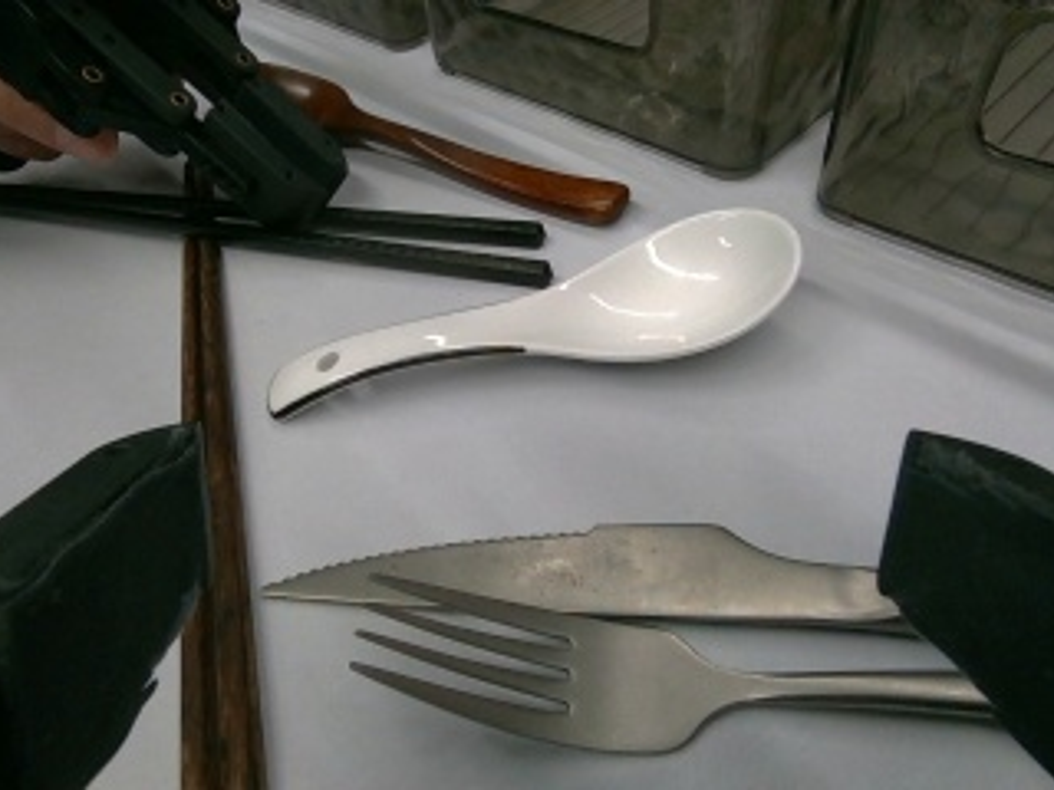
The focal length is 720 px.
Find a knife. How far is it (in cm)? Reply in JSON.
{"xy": [673, 571], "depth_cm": 13.9}
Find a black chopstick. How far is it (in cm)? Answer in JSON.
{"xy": [492, 232], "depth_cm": 21.4}
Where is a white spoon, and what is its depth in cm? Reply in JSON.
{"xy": [690, 288], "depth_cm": 17.5}
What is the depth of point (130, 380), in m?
0.205
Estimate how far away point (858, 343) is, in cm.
17.0
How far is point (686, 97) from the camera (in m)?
0.210
